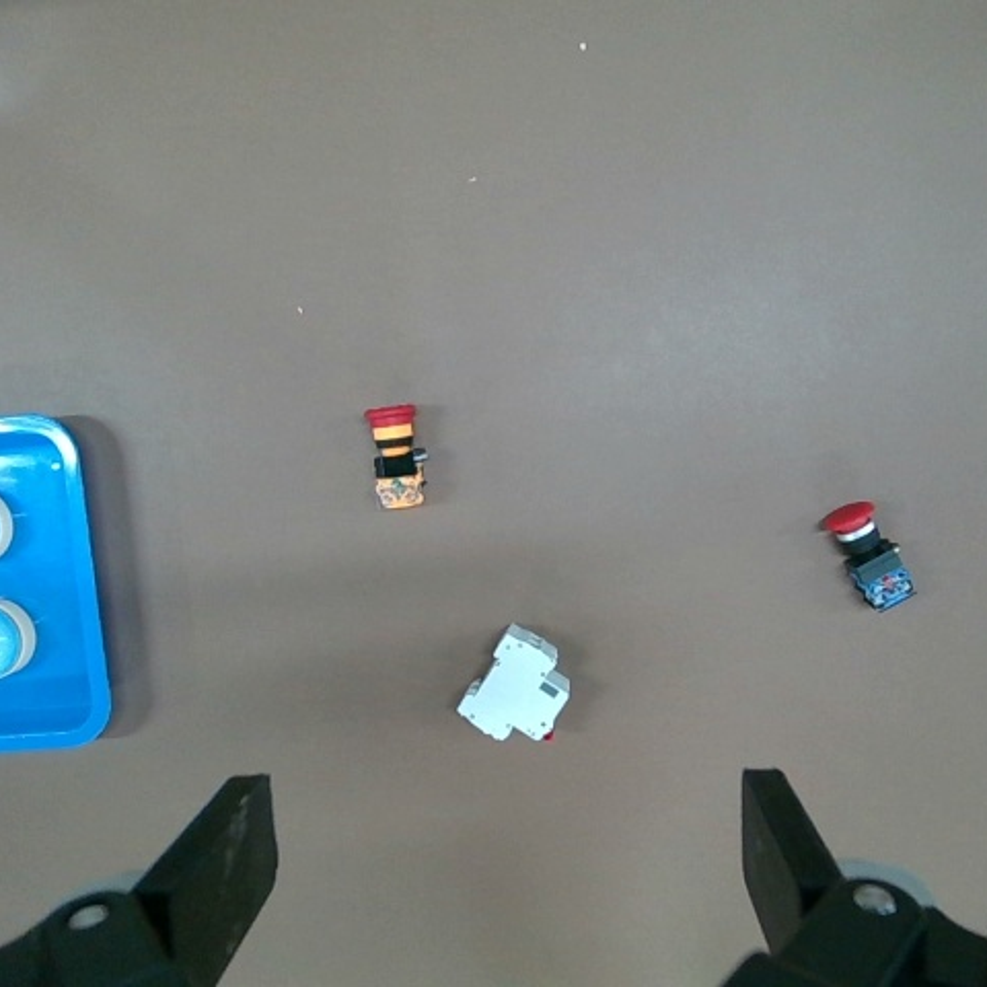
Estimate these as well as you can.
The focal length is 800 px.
(1) width of the white circuit breaker seen at (515, 689)?
Solution: 6.4 centimetres
(2) Range to the white circuit breaker seen at (515, 689)?
Solution: 60.3 centimetres
